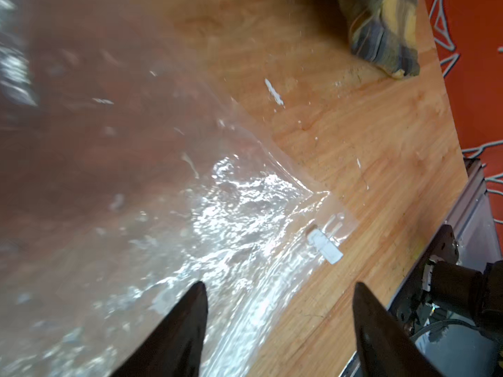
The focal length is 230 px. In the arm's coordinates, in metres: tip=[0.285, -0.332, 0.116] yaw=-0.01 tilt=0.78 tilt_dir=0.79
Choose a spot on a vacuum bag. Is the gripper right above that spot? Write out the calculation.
Vacuum bag: at (156, 176)
Going straight down, the gripper lands at: (199, 238)
Offset right in the image: about -0.031 m
Offset up in the image: about 0.046 m
Image right, in the arm's axes = (cos(yaw), sin(yaw)) = (cos(-0.01), sin(-0.01)) = (1.000, -0.010)
Image up, in the arm's axes = (-sin(yaw), cos(yaw)) = (0.010, 1.000)
Move = offset right * image right + offset up * image up = -0.031 * (1.000, -0.010) + 0.046 * (0.010, 1.000) = (-0.031, 0.046) m
Goal = tip + move = (0.285, -0.332) + (-0.031, 0.046) = (0.254, -0.286) m
Distance to move = sqrt((-0.031)^2 + 0.046^2) = 0.055 m
Lined up (within 0.02 m)? 0.055 >= 0.02, so no
